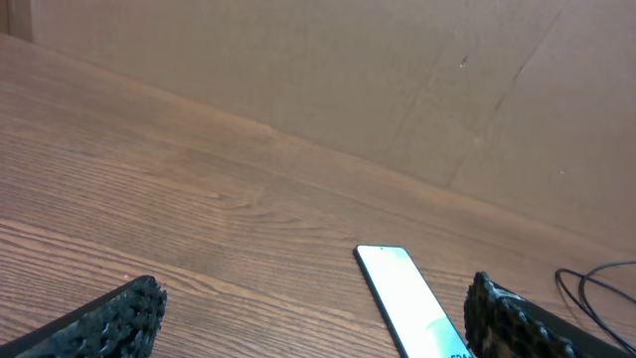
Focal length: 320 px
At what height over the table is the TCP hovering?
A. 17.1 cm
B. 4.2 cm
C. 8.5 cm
A.
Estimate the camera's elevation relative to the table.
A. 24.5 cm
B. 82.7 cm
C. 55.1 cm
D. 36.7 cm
A.
